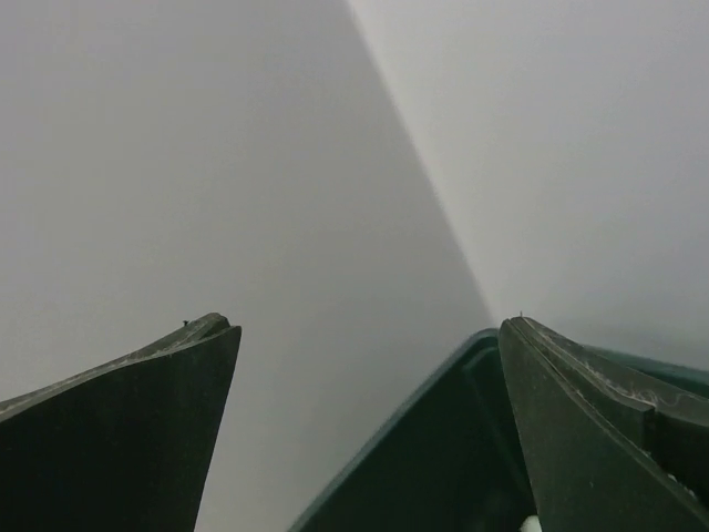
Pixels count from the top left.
Question: Distance between the spot at pixel (x=589, y=63) and the spot at pixel (x=373, y=421) please
(a) 71.9 cm (b) 40.9 cm (c) 23.3 cm
Answer: b

Question: what depth is the spot at pixel (x=373, y=421) at
(a) 54.1 cm (b) 415.4 cm (c) 106.7 cm (d) 210.5 cm
Answer: a

Question: What's the distance to the spot at pixel (x=291, y=471) from the camera position?
(a) 50.5 cm (b) 91.5 cm (c) 165.8 cm (d) 27.9 cm
Answer: a

Question: Depth to the spot at pixel (x=486, y=285), please.
(a) 56.4 cm (b) 80.8 cm
Answer: a

